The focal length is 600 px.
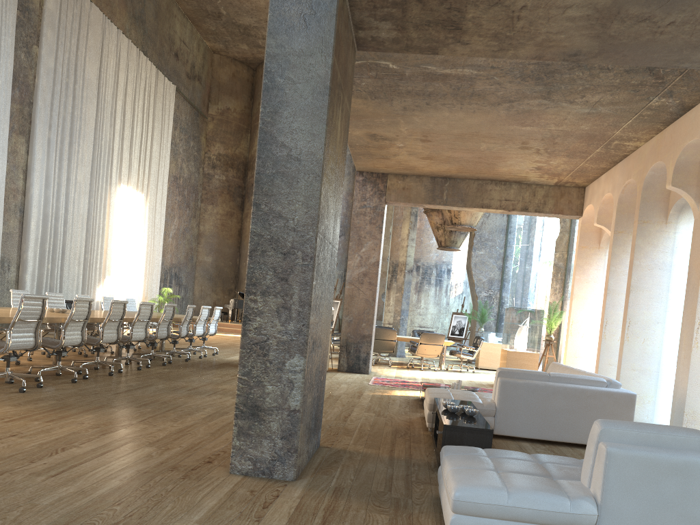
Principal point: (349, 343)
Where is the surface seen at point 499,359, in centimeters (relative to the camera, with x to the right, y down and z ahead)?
(390, 40, 1570)

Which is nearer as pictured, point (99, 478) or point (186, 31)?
point (99, 478)

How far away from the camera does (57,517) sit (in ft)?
9.66

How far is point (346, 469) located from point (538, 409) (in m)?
2.58

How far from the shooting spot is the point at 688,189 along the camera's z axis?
7.30m

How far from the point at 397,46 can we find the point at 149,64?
17.5m

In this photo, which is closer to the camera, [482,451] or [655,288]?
[482,451]

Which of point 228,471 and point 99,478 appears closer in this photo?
point 99,478

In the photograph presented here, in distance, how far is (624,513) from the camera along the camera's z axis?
2.82 metres

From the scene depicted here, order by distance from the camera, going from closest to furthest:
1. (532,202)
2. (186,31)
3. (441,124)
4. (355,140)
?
1. (441,124)
2. (355,140)
3. (532,202)
4. (186,31)

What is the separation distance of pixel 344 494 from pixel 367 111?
19.4 feet

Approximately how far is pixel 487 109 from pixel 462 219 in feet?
26.6

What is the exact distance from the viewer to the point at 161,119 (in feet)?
68.0

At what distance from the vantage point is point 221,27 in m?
23.0

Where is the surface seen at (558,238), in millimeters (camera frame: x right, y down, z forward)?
(5355, -2697, 15456)

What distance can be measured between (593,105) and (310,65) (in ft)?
15.3

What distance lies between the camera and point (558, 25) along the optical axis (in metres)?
4.18

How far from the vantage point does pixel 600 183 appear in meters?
10.2

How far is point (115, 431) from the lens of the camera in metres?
4.89

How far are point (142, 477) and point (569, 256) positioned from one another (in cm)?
2101

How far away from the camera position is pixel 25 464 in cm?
375

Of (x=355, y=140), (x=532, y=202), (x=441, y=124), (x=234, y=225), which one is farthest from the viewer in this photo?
(x=234, y=225)

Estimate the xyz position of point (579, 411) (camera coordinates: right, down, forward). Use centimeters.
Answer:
(230, 68, 601)
